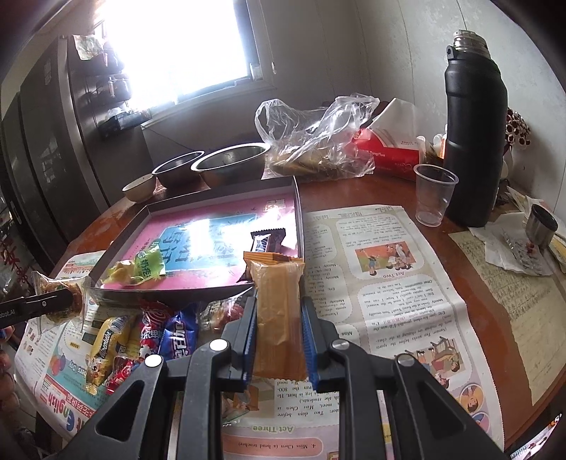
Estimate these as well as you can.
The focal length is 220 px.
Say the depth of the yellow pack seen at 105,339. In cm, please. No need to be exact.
Close to 15 cm.
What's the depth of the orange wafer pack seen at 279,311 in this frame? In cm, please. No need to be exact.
Its depth is about 11 cm.
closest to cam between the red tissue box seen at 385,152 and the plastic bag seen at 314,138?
The plastic bag is nearer.
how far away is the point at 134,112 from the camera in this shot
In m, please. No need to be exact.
Estimated at 0.81 m.
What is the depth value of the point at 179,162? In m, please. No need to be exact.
Somewhere near 0.59 m.
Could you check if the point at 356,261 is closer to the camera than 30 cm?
Yes.
